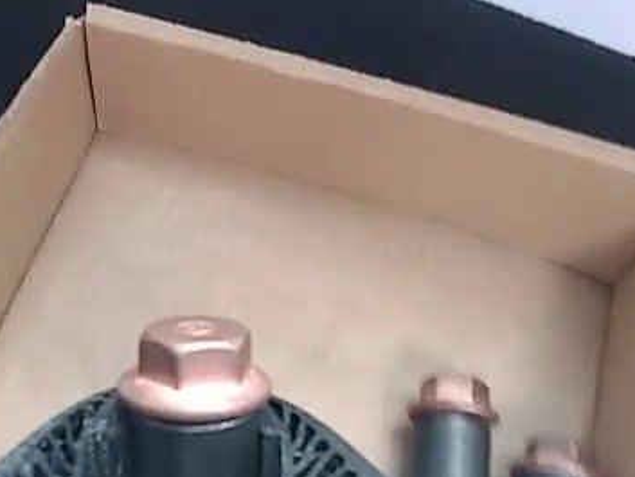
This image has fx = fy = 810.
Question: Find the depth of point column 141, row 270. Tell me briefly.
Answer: Roughly 22.1 cm.

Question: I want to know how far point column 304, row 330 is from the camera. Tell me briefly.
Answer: Roughly 21.9 cm.

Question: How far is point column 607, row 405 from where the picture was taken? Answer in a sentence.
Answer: It's 21.7 cm away.

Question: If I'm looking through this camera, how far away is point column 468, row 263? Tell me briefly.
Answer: Looks like 23.5 cm.

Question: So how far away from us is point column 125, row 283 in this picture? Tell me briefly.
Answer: 21.9 cm from the camera.

